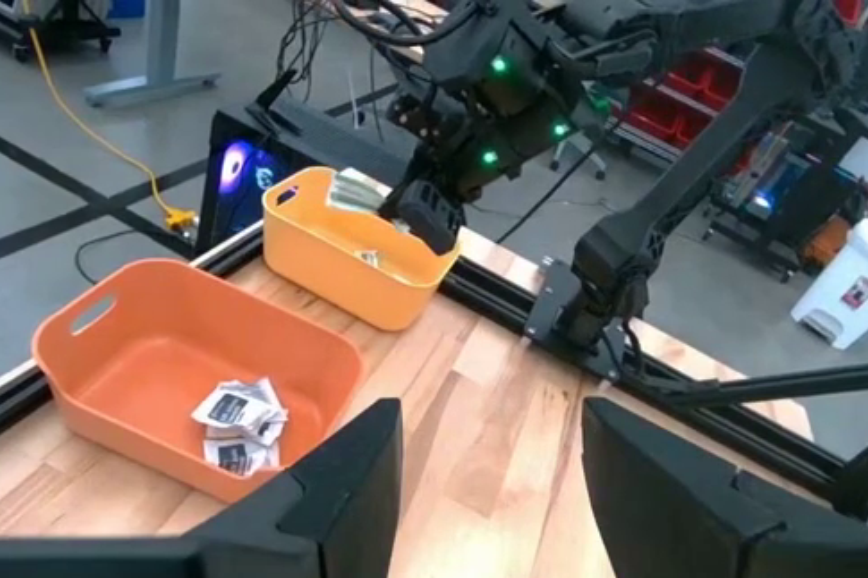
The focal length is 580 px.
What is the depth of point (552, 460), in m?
0.57
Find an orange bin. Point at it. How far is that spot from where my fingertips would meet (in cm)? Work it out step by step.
Where the fingertips would meet: pixel (496, 428), depth ≈ 11.0 cm
Orange bin: pixel (161, 333), depth ≈ 49.1 cm
Ahead = object depth - fingertip depth = 49.1 - 11.0 = 38.1 cm
Right of the fingertips ≈ -24.9 cm
Down from the fingertips ≈ -1.4 cm
Straight-line distance = √(ahead² + right² + down²) = √(38.1² + (-24.9)² + (-1.4)²) = 45.5 cm
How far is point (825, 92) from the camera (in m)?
0.52
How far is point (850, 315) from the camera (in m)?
3.07
